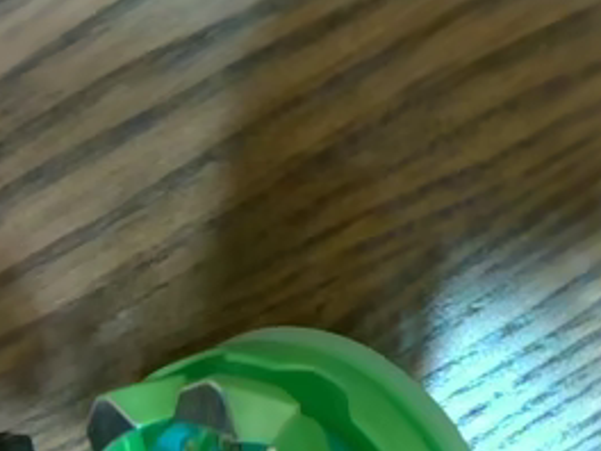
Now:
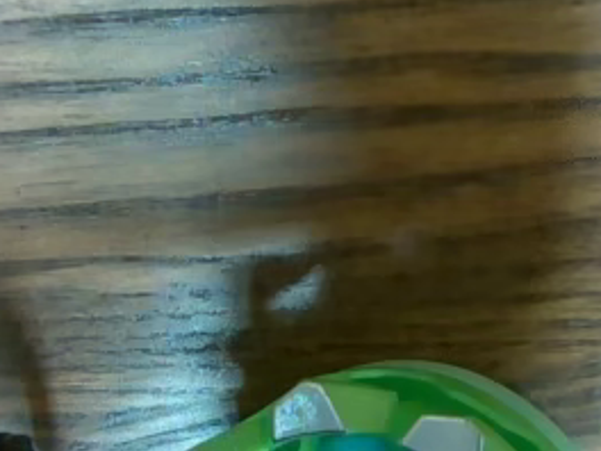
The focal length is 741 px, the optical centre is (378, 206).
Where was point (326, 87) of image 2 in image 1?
[46, 140]
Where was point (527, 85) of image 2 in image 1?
[205, 62]
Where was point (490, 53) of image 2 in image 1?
[160, 50]
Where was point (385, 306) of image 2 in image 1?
[201, 297]
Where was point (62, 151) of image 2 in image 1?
out of view
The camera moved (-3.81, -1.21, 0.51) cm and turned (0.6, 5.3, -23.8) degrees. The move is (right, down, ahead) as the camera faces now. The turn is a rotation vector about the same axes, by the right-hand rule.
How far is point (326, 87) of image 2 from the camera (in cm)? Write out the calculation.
Same point in image 1: (46, 140)
Lens distortion: small
Without the rotation = (46, 140) rotated by (-0.6, -5.3, 23.8) degrees = (19, -3)
Shift in x = 19 - 326 = -307 px
Pixels from centre = 19 - 378 = -359 px
Depth = (focal length * move right - pixels from centre * move ahead) / shift = (741 * (-3.81) - (-359) * 0.51) / (-307) = (-2823.21 - (-183.09)) / (-307) = -2640.12 / (-307) = 8.6 cm
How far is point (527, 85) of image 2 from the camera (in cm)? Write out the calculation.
Same point in image 1: (205, 62)
Lens distortion: small
Without the rotation = (205, 62) rotated by (-0.6, -5.3, 23.8) degrees = (207, -6)
Shift in x = 207 - 527 = -320 px
Pixels from centre = 207 - 378 = -171 px
Depth = (focal length * move right - pixels from centre * move ahead) / shift = (741 * (-3.81) - (-171) * 0.51) / (-320) = (-2823.21 - (-87.21)) / (-320) = -2736 / (-320) = 8.6 cm
